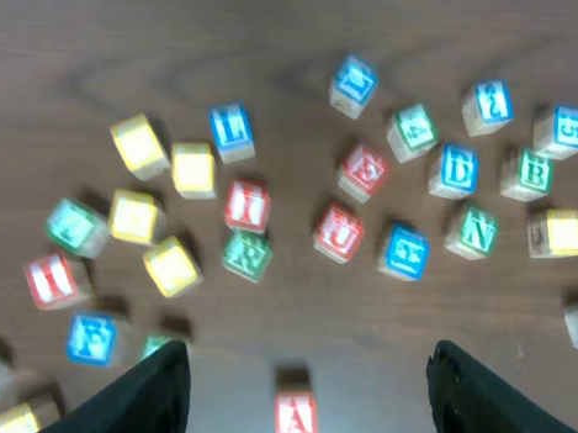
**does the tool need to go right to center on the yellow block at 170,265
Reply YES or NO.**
NO

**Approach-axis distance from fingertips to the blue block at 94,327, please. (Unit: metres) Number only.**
0.160

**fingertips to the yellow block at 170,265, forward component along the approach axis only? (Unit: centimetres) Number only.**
19.1

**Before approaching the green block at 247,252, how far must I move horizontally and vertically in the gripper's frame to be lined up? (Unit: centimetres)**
left: 4.6, then down: 8.8

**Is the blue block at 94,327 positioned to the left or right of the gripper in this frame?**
left

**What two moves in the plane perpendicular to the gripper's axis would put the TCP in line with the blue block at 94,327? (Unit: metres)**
left: 0.157, then down: 0.128

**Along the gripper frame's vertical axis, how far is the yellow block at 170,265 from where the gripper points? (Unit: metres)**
down: 0.093

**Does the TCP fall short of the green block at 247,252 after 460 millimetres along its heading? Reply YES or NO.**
NO

